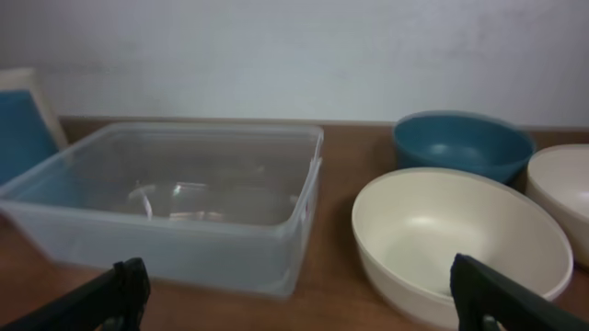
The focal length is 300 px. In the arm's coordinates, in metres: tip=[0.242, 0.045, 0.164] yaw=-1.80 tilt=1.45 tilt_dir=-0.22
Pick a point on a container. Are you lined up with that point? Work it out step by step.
Container: pixel (189, 196)
Spot straight below the gripper: below the picture
Gap right in the picture ≈ -0.167 m
Gap up in the picture ≈ 0.285 m
Picture right, in the arm's axes = (cos(yaw), sin(yaw)) = (cos(-1.80), sin(-1.80)) = (-0.227, -0.974)
Picture up, in the arm's axes = (-sin(yaw), cos(yaw)) = (0.974, -0.227)
Move = gap right × picture right + gap up × picture up = -0.167 × (-0.227, -0.974) + 0.285 × (0.974, -0.227) = (0.315, 0.098) m
Goal = tip + move = (0.242, 0.045) + (0.315, 0.098) = (0.557, 0.143) m
Length of the move = √(0.315² + 0.098²) = 0.330 m
Lined up (within 0.02 m)? 0.330 ≥ 0.02, so no
